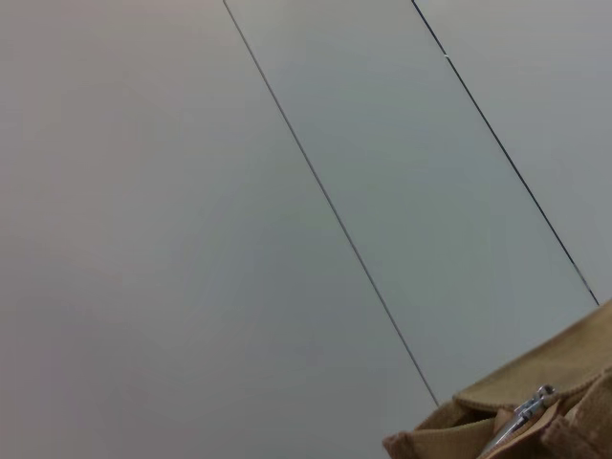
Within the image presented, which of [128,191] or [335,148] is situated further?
[335,148]

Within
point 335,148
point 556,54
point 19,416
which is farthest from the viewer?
point 556,54

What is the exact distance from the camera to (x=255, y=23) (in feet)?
2.484

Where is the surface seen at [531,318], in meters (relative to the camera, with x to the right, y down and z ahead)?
(0.309, 0.116, 0.785)

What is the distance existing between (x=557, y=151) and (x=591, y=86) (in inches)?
4.06

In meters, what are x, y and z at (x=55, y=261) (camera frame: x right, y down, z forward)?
(-0.201, 0.024, 0.484)

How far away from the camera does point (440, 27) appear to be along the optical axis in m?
0.981

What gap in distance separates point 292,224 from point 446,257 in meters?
0.230

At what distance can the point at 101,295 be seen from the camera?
0.494m

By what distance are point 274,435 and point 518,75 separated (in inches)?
27.14

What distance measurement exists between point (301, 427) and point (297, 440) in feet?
0.038

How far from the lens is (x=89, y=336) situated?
477 mm

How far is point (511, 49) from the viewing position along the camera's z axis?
0.924 meters

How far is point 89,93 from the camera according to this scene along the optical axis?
56.6 centimetres

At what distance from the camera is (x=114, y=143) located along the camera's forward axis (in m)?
0.557

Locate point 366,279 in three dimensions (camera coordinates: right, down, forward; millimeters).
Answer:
(76, 54, 659)

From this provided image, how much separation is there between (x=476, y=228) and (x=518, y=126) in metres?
0.224

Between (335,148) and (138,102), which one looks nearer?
(138,102)

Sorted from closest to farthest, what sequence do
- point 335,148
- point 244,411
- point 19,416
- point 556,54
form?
point 19,416, point 244,411, point 335,148, point 556,54

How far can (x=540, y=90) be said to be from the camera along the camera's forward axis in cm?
90.4

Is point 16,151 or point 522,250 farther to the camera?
point 522,250

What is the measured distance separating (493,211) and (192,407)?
541 millimetres

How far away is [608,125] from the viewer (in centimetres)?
85.3
